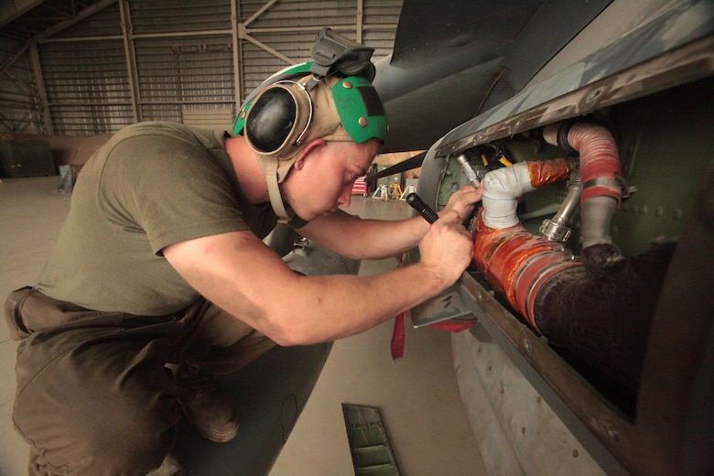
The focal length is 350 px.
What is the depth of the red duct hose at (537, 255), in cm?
63.9
